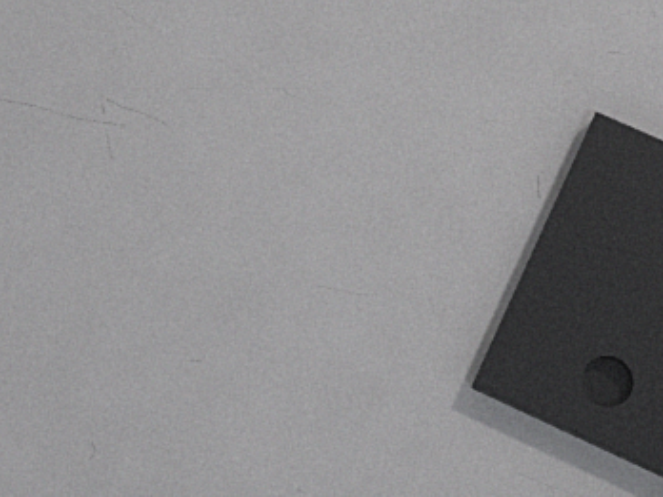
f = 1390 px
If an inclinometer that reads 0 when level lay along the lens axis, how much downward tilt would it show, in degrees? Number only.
76

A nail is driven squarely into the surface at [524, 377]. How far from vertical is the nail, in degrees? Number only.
0

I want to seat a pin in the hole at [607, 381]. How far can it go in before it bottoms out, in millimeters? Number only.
8

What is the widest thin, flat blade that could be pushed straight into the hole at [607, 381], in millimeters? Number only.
22

